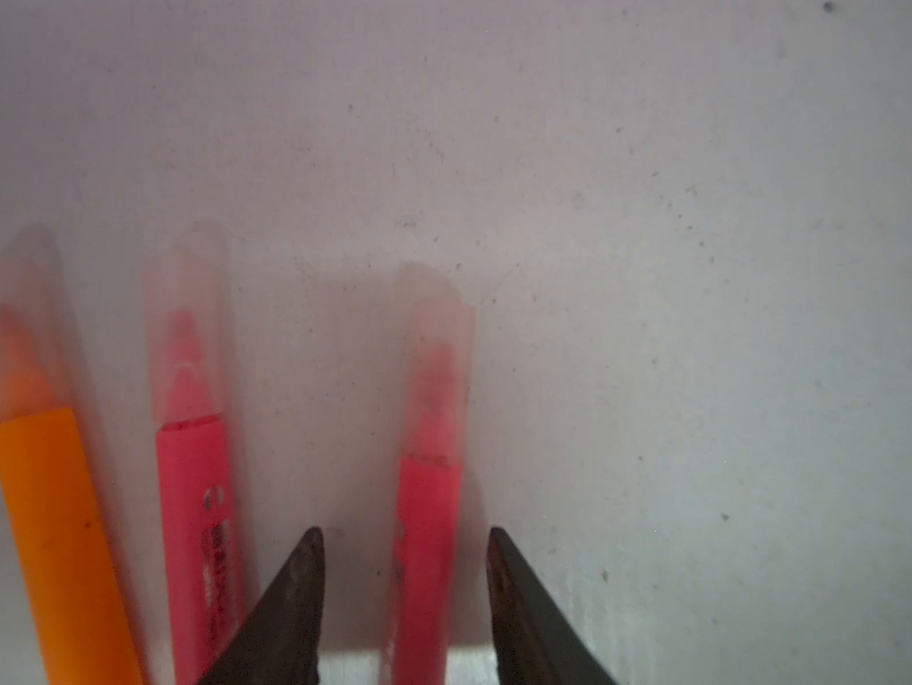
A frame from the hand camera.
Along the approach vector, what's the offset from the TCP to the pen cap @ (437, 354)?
2.7 centimetres.

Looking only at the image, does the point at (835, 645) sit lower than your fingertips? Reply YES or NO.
YES.

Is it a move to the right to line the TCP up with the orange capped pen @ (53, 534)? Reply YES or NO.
NO.

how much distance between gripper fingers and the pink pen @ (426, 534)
0.8 centimetres.

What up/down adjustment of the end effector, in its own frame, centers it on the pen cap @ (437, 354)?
3.7 centimetres up.

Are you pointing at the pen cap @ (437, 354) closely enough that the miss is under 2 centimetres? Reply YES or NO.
NO.

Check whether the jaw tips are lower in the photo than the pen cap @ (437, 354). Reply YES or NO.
YES.

